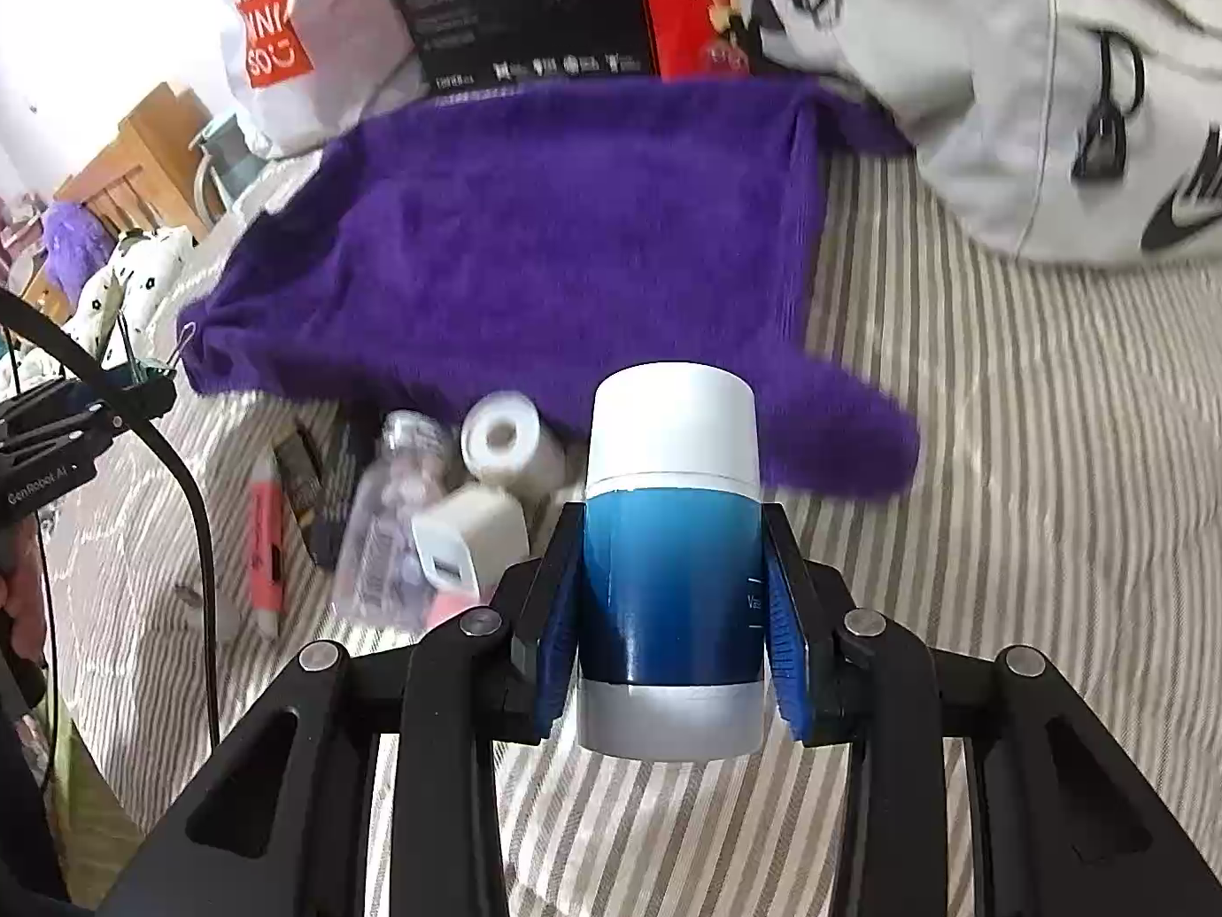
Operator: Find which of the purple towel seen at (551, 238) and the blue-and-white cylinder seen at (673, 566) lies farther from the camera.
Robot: the purple towel
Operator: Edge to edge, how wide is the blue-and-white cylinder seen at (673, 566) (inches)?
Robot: 1.3 in
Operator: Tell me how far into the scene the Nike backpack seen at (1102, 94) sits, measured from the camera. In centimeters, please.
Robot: 13.9 cm
